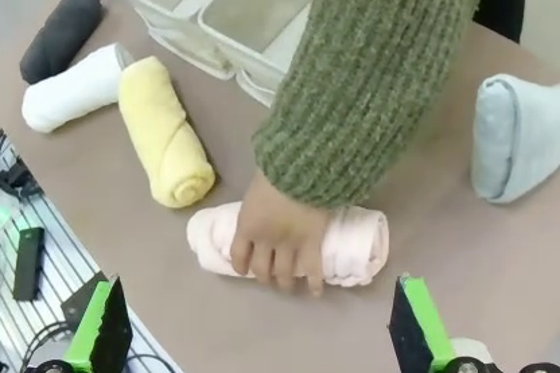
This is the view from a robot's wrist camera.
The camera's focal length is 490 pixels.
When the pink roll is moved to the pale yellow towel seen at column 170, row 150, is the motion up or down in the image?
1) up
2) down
1
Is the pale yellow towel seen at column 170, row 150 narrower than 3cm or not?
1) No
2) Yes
1
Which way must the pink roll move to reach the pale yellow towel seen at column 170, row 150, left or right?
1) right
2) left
2
